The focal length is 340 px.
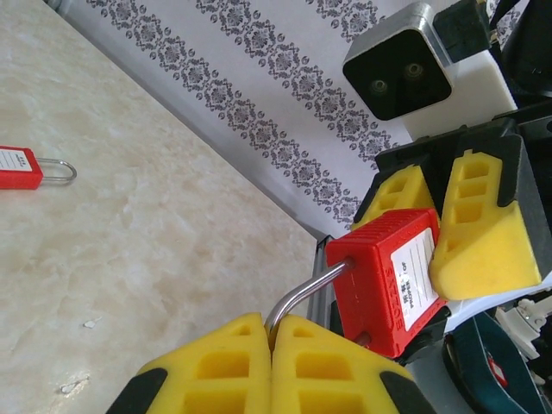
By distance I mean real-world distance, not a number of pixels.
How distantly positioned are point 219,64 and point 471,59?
579 mm

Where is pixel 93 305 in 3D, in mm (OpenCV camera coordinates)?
(-151, 82, 288)

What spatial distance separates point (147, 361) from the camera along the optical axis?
286 mm

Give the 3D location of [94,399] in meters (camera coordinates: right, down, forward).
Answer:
(-0.126, 0.136, 0.241)

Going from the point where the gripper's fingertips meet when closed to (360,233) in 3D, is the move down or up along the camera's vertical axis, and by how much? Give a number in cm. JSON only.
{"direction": "up", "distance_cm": 2.6}

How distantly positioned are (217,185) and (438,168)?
43.9 cm

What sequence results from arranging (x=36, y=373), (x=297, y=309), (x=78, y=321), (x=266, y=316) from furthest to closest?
(x=297, y=309)
(x=266, y=316)
(x=78, y=321)
(x=36, y=373)

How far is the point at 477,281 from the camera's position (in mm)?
121

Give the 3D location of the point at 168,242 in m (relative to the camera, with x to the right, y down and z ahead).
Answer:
(-0.120, 0.039, 0.402)

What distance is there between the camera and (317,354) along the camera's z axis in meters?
0.071

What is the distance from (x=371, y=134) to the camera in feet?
2.154

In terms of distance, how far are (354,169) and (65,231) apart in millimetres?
531

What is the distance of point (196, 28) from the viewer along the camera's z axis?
0.639 m

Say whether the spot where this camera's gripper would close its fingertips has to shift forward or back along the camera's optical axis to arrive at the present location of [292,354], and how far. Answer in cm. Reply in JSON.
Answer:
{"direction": "back", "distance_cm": 2.4}

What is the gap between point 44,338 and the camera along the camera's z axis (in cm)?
24.6

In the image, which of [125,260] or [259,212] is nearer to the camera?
[125,260]

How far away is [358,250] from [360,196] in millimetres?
624

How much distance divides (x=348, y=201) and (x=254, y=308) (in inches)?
14.73

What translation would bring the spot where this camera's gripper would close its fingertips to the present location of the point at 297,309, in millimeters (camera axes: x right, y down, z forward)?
(39, 108, 392)

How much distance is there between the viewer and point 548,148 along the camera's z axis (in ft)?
0.507

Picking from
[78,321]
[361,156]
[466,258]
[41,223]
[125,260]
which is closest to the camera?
[466,258]

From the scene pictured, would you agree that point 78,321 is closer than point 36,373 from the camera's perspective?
No

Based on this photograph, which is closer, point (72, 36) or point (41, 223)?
point (41, 223)

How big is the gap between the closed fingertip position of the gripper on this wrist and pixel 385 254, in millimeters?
42

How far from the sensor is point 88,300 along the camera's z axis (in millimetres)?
289

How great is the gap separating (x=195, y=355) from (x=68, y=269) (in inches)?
10.97

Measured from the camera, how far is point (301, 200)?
73.5cm
